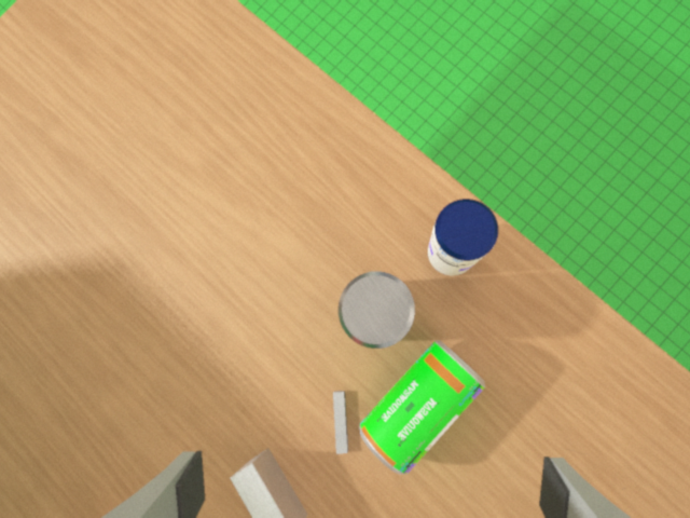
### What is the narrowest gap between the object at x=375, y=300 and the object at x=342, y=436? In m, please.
0.064

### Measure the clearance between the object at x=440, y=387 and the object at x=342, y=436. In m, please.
0.022

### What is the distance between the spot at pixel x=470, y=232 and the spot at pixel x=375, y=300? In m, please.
0.097

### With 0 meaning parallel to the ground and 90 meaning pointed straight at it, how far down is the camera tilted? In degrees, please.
79

